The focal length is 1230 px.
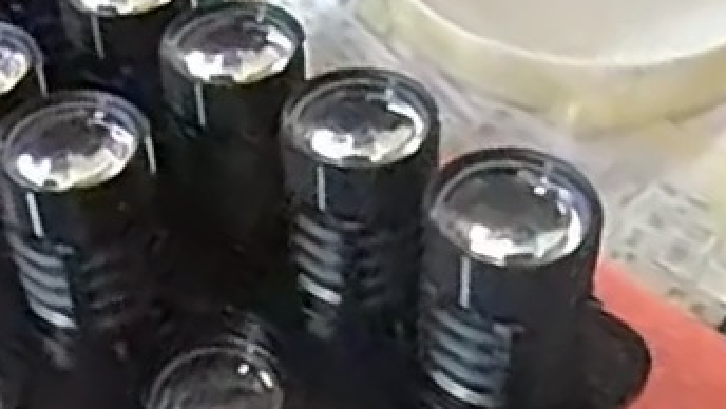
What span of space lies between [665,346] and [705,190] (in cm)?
6.7

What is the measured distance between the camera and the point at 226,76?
185 mm

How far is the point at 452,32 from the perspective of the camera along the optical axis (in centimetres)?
34.6

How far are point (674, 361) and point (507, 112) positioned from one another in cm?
9.7

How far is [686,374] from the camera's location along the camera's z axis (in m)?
0.27

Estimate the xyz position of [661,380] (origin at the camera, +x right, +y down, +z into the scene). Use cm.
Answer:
(6.2, 3.7, 26.9)

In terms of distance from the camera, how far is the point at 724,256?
0.31 meters

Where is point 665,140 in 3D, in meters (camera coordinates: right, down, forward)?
(0.080, -0.018, 0.338)

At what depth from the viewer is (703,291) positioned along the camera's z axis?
0.988 ft

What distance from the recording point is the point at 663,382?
269 millimetres

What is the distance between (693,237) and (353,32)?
121 mm

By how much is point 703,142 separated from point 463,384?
18.9 cm

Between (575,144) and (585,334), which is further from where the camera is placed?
(575,144)

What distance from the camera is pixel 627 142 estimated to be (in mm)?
336

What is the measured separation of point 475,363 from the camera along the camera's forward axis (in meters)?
0.18

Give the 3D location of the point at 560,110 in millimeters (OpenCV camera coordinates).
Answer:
(53, -26, 342)

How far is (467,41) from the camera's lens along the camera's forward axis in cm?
34.4

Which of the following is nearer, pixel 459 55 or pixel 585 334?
pixel 585 334

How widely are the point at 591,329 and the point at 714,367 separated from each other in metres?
0.10

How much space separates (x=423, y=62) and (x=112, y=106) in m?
0.19
